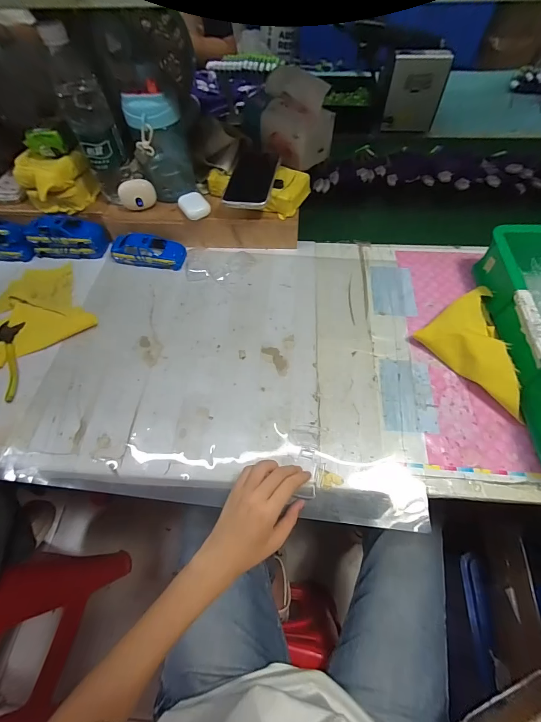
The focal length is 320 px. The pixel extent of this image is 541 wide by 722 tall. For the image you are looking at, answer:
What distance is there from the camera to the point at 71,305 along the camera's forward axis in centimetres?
53.8

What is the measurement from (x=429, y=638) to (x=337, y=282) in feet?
1.826

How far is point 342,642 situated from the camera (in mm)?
493

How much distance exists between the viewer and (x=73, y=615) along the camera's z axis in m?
0.778

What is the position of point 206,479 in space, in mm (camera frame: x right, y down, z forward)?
(-80, 147, 394)

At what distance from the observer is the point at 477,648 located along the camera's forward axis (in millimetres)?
657

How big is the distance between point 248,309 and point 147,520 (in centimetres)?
92.4

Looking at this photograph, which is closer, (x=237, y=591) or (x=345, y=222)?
(x=237, y=591)

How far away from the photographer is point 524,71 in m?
0.905

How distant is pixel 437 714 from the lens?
1.357ft

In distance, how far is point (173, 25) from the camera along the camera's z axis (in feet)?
1.913

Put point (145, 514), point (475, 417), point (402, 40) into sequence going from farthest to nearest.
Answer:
1. point (145, 514)
2. point (402, 40)
3. point (475, 417)

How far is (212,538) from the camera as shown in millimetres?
334

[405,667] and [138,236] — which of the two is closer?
[405,667]

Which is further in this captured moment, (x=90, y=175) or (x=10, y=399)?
(x=90, y=175)

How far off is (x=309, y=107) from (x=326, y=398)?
1.681ft

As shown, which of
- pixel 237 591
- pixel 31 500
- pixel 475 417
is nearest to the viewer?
pixel 475 417

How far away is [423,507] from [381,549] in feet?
0.765

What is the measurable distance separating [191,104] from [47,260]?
465 millimetres

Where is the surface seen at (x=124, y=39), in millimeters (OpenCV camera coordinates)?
(-254, -558, 551)

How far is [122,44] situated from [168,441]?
0.687 m

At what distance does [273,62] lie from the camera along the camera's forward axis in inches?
38.74

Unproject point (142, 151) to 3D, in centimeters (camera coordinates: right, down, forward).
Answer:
(-20.0, -32.8, 49.7)
